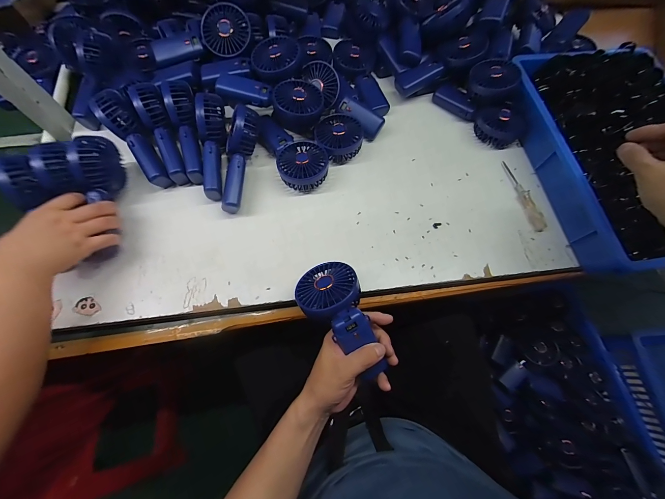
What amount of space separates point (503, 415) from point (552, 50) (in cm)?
84.8

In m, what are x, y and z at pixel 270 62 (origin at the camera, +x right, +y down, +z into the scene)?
(-0.109, -0.329, 0.500)

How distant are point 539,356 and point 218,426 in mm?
1078

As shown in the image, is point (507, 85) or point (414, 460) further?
point (507, 85)

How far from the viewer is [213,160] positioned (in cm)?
47.2

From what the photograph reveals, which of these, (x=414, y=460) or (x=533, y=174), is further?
(x=533, y=174)

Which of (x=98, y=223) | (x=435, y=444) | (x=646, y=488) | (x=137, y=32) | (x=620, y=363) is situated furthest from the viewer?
(x=620, y=363)

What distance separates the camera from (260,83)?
0.494 meters

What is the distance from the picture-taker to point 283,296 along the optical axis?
0.442 metres

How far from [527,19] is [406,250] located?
573 mm

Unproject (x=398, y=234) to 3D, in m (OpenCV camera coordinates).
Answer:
(0.112, -0.024, 0.481)

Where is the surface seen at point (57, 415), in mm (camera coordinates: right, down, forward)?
(-592, 358, 612)

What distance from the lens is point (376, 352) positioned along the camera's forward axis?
0.334 meters

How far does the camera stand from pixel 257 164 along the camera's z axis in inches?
20.98

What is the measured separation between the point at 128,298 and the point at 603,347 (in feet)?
3.942

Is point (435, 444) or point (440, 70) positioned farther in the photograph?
point (440, 70)

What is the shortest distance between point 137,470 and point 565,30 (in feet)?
5.192

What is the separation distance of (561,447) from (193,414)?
1.104 metres

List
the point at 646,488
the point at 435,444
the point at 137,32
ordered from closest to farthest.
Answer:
the point at 435,444, the point at 137,32, the point at 646,488

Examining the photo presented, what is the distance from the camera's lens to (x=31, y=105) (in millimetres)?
480

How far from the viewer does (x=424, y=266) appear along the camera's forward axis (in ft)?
1.515

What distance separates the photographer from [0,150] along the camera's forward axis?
558mm

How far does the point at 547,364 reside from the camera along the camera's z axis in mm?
746
